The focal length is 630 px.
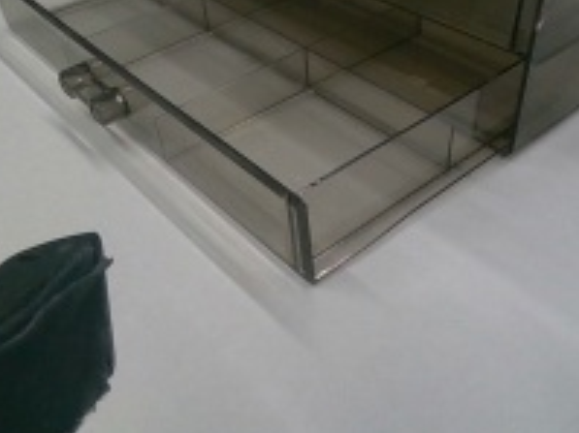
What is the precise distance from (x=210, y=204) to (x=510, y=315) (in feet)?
0.322

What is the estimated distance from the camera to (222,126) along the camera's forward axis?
238mm

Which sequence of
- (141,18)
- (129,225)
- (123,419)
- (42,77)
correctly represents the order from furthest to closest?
(141,18), (42,77), (129,225), (123,419)

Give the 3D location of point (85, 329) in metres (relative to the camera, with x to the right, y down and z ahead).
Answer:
(-0.025, 0.014, 0.081)

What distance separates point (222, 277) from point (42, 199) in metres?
0.074

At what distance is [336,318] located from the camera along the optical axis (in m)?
0.166

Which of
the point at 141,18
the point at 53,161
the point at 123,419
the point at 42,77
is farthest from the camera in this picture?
the point at 141,18

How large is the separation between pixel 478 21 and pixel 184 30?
15.2 centimetres

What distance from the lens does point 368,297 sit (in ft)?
0.558

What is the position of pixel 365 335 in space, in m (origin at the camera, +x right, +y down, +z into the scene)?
(0.020, 0.031, 0.161)

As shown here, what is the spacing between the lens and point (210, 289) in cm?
17.8

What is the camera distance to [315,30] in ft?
0.946

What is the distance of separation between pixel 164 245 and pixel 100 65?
0.077 meters

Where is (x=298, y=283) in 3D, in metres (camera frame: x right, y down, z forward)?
(0.003, 0.019, 0.177)

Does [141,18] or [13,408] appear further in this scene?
[141,18]

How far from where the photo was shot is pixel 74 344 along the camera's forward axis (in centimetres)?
7.8

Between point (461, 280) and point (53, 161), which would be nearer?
point (461, 280)

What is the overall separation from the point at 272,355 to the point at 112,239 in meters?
0.068

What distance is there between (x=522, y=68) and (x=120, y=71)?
0.432ft

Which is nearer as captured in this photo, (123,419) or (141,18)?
(123,419)

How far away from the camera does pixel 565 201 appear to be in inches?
7.62

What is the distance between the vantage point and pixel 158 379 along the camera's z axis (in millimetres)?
156

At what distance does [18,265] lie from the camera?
0.080m
